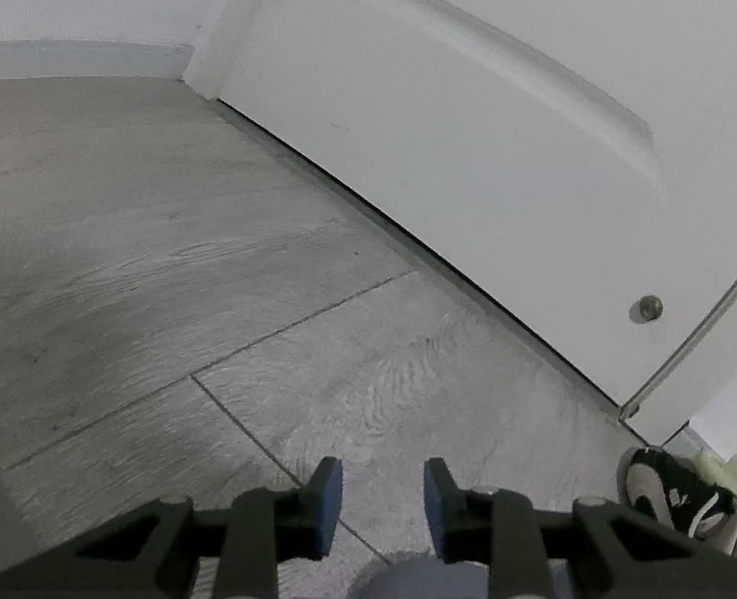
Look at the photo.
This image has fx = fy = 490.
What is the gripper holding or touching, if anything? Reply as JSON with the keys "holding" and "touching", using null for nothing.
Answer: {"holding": null, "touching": null}
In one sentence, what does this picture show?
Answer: A gripper's open jaws are in front of a grey wood-look floor, with a white door behind and a black and white shoe at the right edge.
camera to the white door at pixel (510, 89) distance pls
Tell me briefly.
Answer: I'd estimate 541 mm.
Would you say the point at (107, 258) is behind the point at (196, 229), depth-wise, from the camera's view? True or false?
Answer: false
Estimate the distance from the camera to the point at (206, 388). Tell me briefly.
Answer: It's about 320 mm away.
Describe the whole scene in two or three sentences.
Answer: The view is tilted and looks down at a floor of grey wood-look planks that meets a closed white door with a small round metal knob-like piece near its lower corner. A black and white shoe sits by the door frame at the right, next to something pale yellowish that is cut off by the edge of the photo. The two dark jaws of a gripper reach in from the bottom, open and empty.
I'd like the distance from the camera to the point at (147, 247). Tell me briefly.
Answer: It's 408 mm away.
